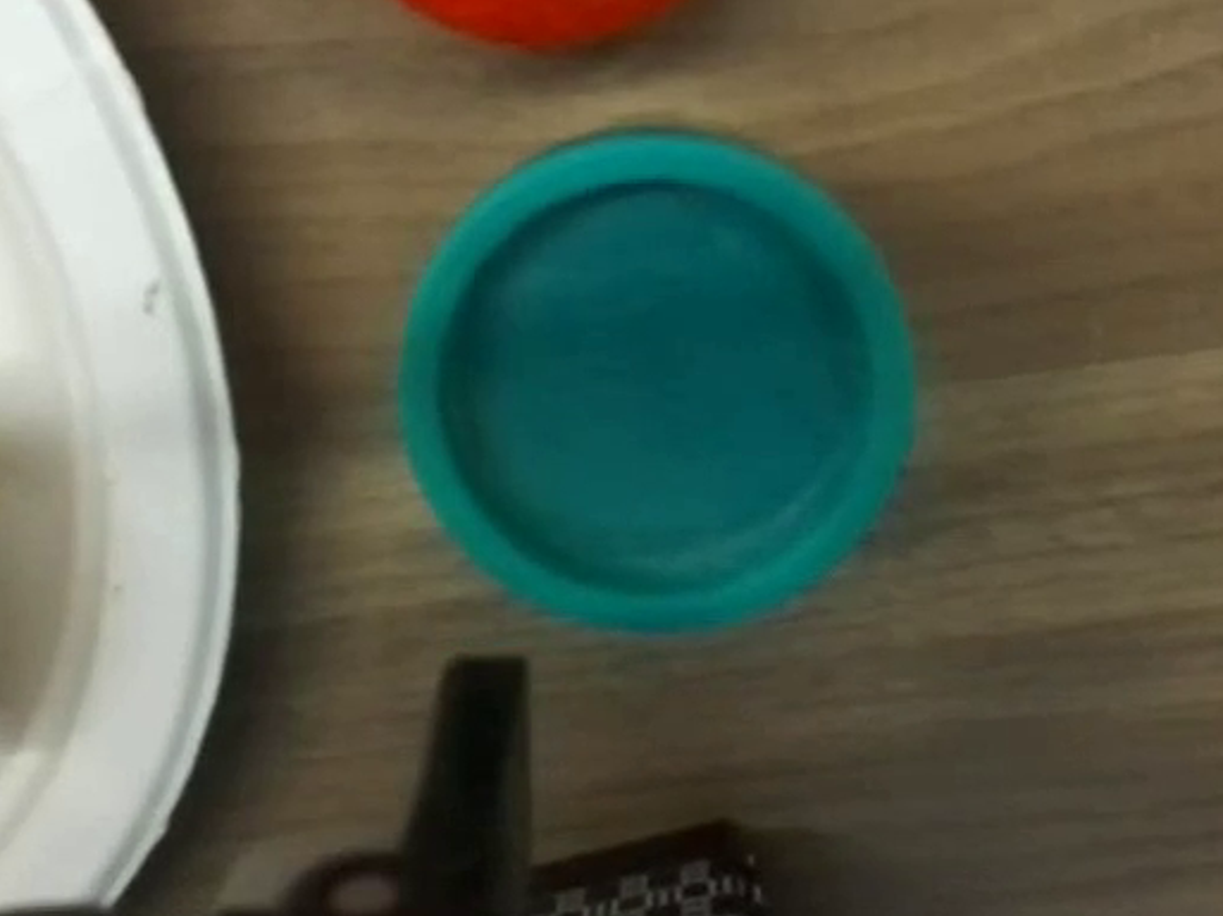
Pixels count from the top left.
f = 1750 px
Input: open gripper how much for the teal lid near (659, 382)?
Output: 5cm
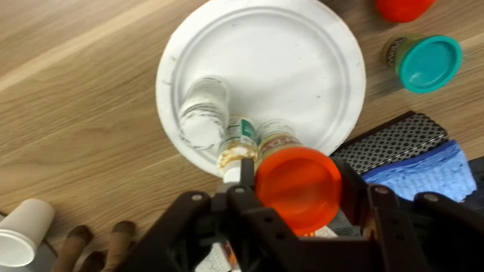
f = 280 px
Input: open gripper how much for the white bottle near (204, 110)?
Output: 4cm
